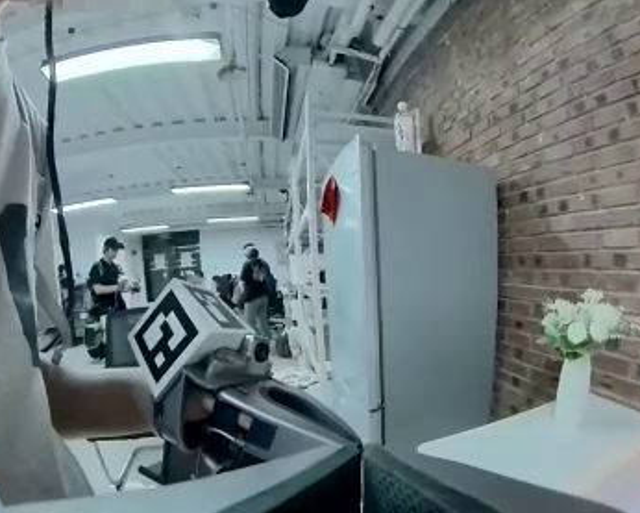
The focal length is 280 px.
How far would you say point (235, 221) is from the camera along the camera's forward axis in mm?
4403

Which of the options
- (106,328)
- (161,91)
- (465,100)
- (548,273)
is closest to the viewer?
(548,273)

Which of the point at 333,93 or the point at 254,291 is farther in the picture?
the point at 254,291

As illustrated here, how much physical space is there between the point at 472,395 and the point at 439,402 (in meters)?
0.161

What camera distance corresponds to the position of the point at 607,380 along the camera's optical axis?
0.489m

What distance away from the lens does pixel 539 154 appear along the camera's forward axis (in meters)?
0.794

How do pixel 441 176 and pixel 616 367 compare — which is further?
pixel 441 176

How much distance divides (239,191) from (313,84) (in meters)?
2.821

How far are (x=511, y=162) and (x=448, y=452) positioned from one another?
1.034 meters

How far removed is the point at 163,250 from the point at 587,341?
5.037 m

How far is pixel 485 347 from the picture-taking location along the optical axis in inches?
35.33

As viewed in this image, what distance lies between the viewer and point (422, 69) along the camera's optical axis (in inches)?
61.34

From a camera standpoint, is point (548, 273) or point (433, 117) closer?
point (548, 273)

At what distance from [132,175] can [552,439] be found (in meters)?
5.766

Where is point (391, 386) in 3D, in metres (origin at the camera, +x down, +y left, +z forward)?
(0.414, -0.223, 0.813)

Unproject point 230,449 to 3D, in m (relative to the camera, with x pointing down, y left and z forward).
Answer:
(0.135, 0.070, 0.172)

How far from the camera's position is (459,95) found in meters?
1.226

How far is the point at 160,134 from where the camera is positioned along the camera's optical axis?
3.377 meters

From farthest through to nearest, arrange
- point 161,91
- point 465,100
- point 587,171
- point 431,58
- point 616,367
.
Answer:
point 161,91, point 431,58, point 465,100, point 587,171, point 616,367

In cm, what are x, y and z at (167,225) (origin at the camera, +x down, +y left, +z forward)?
(-57.2, 250.5, 452.5)

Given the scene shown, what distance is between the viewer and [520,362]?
83.8cm

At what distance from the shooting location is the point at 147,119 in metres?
3.219

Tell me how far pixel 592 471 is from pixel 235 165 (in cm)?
490.0
